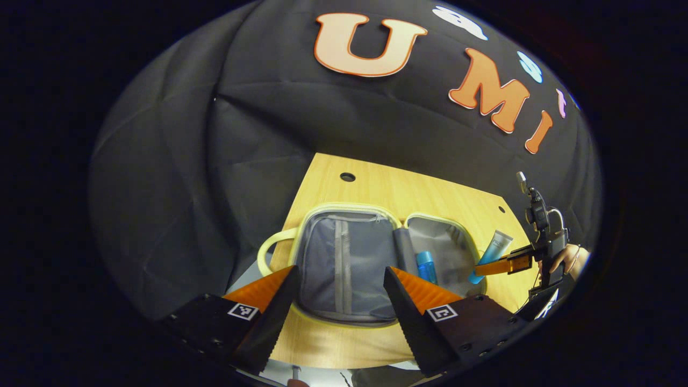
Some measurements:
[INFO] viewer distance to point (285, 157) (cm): 66
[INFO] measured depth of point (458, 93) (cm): 37
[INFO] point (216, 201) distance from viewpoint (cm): 66
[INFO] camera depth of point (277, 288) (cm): 10
